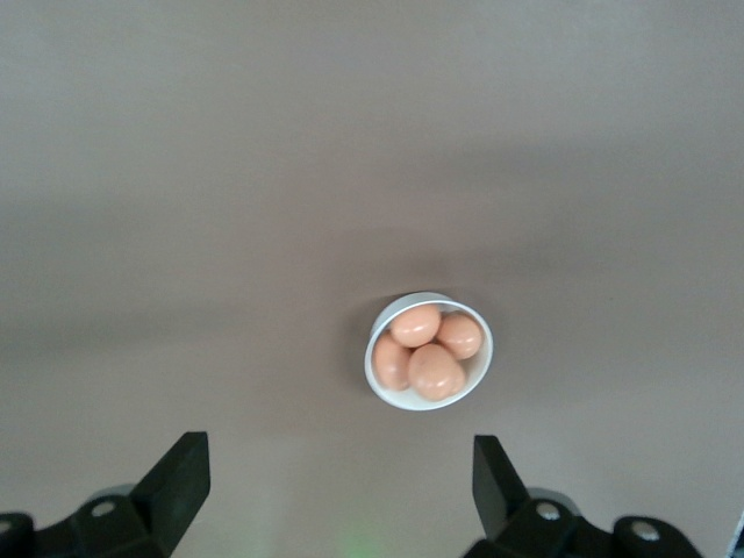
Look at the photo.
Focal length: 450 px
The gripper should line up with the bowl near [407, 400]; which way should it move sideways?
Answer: right
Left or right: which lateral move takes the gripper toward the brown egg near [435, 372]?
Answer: right
